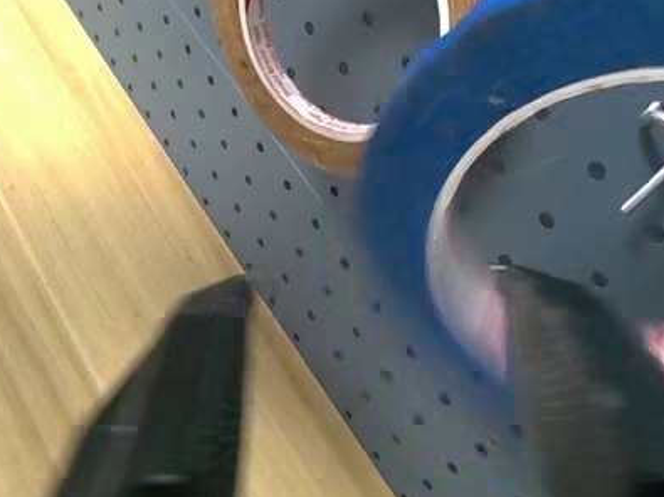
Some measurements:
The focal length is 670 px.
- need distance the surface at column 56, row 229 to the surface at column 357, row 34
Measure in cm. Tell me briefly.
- Straight-line distance, the surface at column 56, row 229 to the surface at column 357, row 34: 19.4 centimetres.
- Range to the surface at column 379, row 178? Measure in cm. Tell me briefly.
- The camera sees the surface at column 379, row 178 at a depth of 14.3 centimetres.
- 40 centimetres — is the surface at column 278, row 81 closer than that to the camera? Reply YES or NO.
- YES
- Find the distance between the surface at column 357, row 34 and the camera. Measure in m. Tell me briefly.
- In camera coordinates, the surface at column 357, row 34 has a depth of 0.245 metres.
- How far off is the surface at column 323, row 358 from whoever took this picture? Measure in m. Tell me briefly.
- From the lens, the surface at column 323, row 358 is about 0.340 metres away.
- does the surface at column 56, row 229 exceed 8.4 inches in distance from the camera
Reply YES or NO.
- YES
